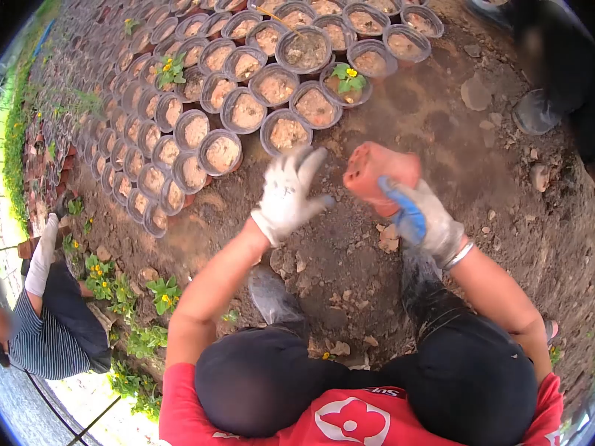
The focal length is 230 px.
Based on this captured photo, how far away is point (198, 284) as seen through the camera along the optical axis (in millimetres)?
311

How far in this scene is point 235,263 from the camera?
32.7 cm

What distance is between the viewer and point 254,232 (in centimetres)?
34.7

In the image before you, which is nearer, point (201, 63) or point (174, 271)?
point (201, 63)

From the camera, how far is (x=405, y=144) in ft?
1.440

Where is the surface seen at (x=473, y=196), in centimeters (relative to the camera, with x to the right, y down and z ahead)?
(42.8, -7.2, 43.1)

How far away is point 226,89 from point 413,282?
0.589m

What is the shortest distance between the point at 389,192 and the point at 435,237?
0.266 feet

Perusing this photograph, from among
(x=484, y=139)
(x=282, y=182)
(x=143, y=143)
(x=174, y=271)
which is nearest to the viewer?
(x=282, y=182)

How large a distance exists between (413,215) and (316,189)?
0.274m

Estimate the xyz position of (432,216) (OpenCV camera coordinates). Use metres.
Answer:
(0.160, -0.009, 0.237)

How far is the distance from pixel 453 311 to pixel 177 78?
71.7 cm

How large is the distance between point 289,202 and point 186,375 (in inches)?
10.64

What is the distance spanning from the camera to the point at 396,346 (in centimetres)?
52.1

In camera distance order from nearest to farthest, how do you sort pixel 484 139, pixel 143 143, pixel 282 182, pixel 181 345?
pixel 181 345
pixel 282 182
pixel 484 139
pixel 143 143

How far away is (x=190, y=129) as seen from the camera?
473 mm

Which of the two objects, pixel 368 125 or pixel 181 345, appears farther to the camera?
pixel 368 125

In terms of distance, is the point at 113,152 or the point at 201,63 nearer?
the point at 201,63

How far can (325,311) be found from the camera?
0.525m

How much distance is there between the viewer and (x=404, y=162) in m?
0.266

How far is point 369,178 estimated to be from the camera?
272 mm

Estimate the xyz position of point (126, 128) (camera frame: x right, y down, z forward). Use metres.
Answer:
(-0.497, -0.283, 0.481)

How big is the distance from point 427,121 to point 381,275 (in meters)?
0.367
